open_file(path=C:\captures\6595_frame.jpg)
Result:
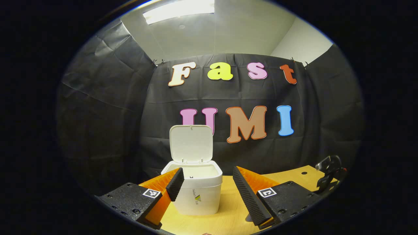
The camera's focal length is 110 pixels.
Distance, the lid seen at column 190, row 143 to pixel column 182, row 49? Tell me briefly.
Somewhere around 221.1 cm.

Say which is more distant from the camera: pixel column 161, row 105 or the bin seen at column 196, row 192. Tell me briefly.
Pixel column 161, row 105 is further.

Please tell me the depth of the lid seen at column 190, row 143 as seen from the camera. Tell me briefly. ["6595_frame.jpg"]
The camera is 43.4 cm from the lid seen at column 190, row 143.

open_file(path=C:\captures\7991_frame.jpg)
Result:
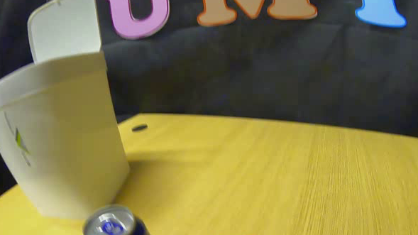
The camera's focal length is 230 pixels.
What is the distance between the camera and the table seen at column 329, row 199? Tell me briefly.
Close to 30.1 cm.

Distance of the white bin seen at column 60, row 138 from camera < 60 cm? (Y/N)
Y

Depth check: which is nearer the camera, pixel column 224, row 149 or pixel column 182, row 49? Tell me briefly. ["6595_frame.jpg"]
Should be pixel column 224, row 149.

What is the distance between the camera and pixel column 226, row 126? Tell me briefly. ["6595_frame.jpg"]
I'd estimate 78.1 cm.

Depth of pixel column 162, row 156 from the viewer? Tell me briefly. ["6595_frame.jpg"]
The camera is 80.0 cm from pixel column 162, row 156.

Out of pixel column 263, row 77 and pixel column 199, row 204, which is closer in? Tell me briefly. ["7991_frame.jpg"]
That's pixel column 199, row 204.

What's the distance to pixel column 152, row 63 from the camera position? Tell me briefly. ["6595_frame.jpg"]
The camera is 87.8 cm from pixel column 152, row 63.

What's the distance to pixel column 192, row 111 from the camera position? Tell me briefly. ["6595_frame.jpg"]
The depth is 84.0 cm.

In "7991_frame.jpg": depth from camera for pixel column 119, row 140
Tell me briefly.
Approximately 43.4 cm.

